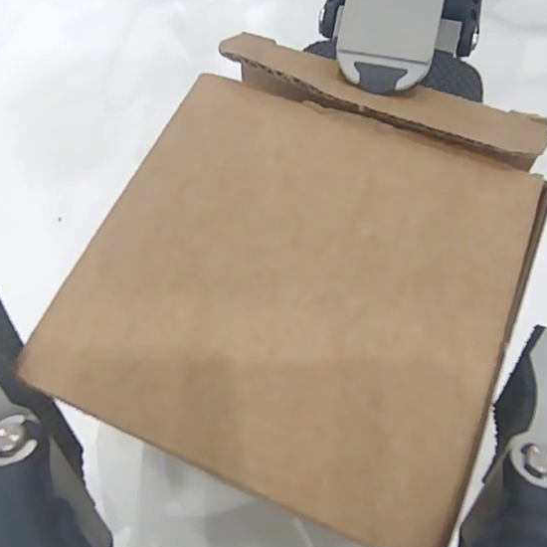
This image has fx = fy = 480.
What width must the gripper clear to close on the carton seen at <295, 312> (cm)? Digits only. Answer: 8.8
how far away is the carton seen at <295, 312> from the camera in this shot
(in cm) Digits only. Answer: 9.5
